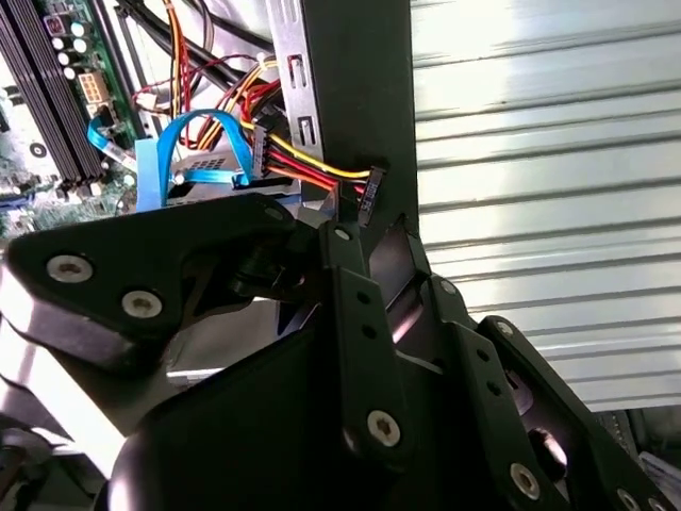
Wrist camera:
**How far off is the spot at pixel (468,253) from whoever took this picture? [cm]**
39.9cm.

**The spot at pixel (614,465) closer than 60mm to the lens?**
No.

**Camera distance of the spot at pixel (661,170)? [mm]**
353mm.

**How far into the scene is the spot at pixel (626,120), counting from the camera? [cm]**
33.2cm.

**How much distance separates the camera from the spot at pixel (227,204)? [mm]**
108mm.

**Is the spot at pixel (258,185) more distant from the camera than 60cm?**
No.

